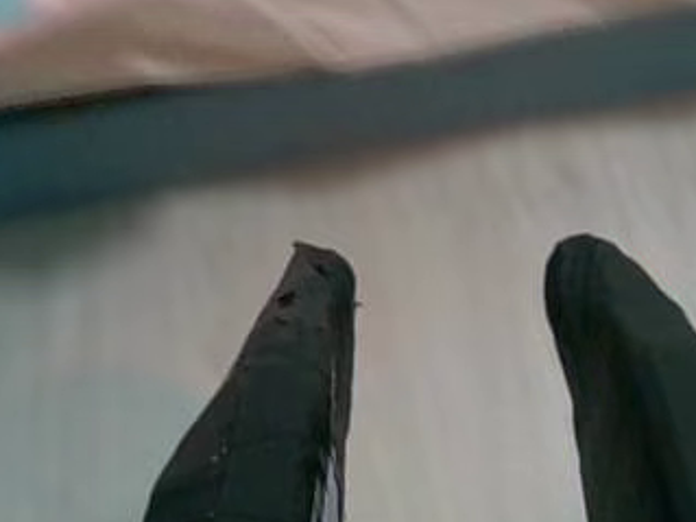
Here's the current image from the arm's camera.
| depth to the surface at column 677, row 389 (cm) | 8 |
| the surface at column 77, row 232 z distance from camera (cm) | 88 |
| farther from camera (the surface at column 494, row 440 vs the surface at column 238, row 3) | surface at column 494, row 440 |
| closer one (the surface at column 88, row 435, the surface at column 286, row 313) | surface at column 286, row 313 |
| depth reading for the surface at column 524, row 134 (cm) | 81 |
